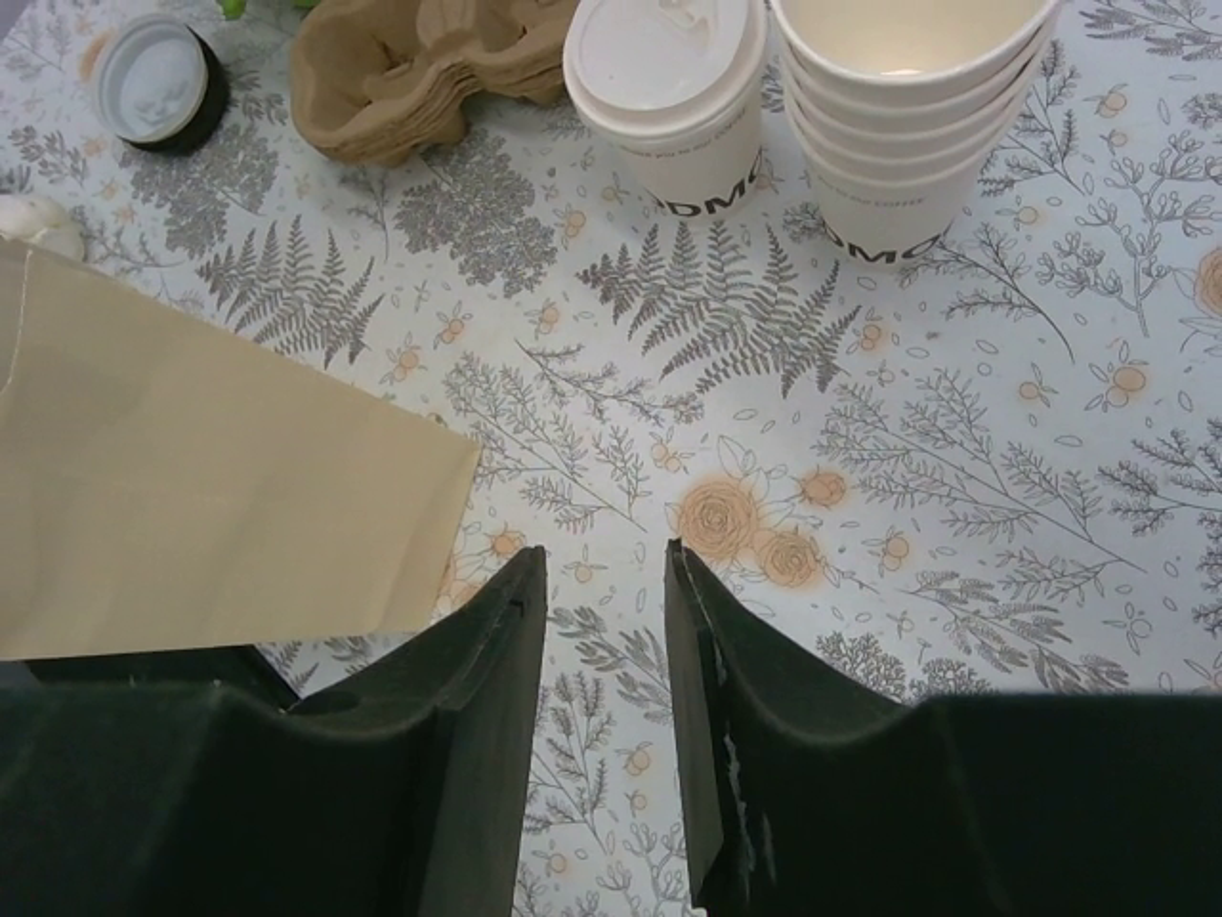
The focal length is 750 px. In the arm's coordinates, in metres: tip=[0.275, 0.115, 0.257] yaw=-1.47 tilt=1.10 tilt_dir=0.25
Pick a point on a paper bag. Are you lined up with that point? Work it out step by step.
Paper bag: pixel (205, 491)
Going straight down, the gripper lands at: (747, 599)
Offset right in the image ~ -0.164 m
Offset up in the image ~ 0.032 m
Image right, in the arm's axes = (cos(yaw), sin(yaw)) = (cos(-1.47), sin(-1.47)) = (0.101, -0.995)
Image up, in the arm's axes = (-sin(yaw), cos(yaw)) = (0.995, 0.101)
Move = offset right * image right + offset up * image up = -0.164 * (0.101, -0.995) + 0.032 * (0.995, 0.101) = (0.015, 0.166) m
New position = tip + move = (0.275, 0.115) + (0.015, 0.166) = (0.290, 0.281) m
Length of the move = sqrt(0.015**2 + 0.166**2) = 0.167 m
Lined up (within 0.02 m)? 0.167 >= 0.02, so no
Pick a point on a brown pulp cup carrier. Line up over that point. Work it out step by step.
Brown pulp cup carrier: pixel (384, 71)
Going straight down, the gripper lands at: (747, 599)
Offset right in the image ~ -0.212 m
Offset up in the image ~ 0.329 m
Image right, in the arm's axes = (cos(yaw), sin(yaw)) = (cos(-1.47), sin(-1.47)) = (0.101, -0.995)
Image up, in the arm's axes = (-sin(yaw), cos(yaw)) = (0.995, 0.101)
Move = offset right * image right + offset up * image up = -0.212 * (0.101, -0.995) + 0.329 * (0.995, 0.101) = (0.306, 0.244) m
New position = tip + move = (0.275, 0.115) + (0.306, 0.244) = (0.581, 0.359) m
Length of the move = sqrt(0.306**2 + 0.244**2) = 0.391 m
Lined up before moving (within 0.02 m)? 0.391 >= 0.02, so no
